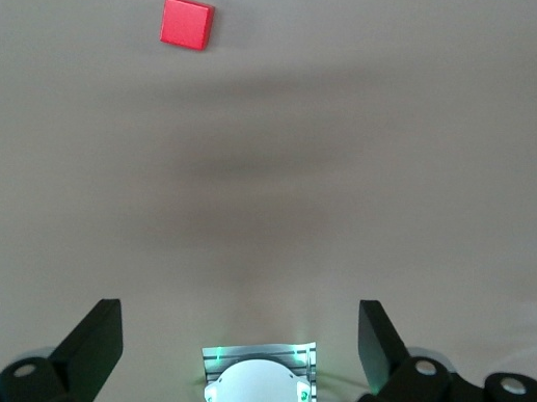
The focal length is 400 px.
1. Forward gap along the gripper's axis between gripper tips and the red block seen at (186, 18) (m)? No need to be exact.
0.30 m
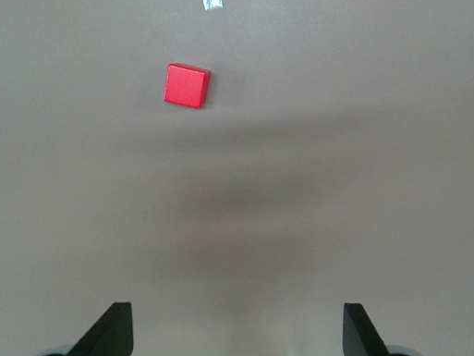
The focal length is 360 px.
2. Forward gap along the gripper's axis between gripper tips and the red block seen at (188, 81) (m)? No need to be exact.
0.31 m
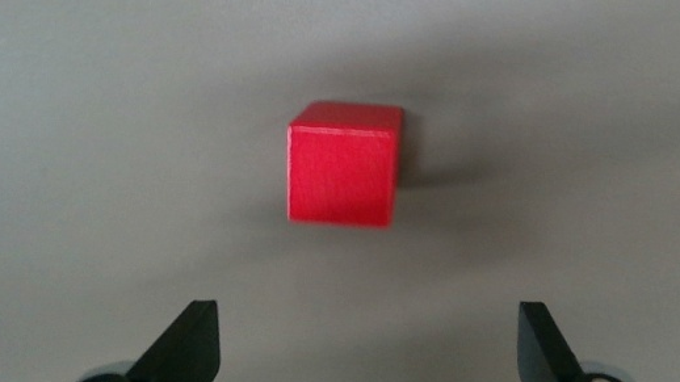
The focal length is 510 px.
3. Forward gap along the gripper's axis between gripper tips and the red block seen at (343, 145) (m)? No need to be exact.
0.07 m
